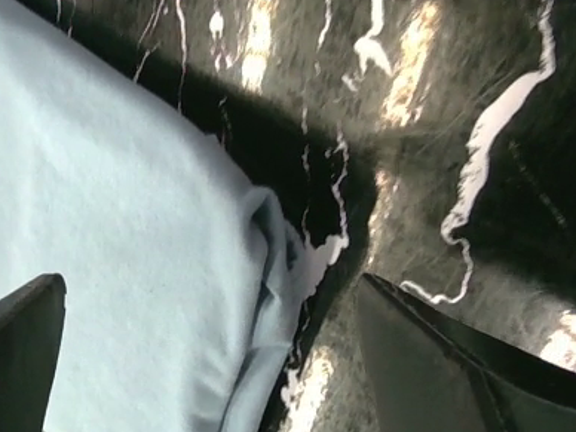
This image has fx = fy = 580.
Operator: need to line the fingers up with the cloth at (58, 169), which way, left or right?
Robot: left
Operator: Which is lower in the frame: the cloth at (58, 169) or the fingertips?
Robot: the fingertips
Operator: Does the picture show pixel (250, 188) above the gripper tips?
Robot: yes
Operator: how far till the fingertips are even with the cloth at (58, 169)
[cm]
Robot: ~8.2 cm
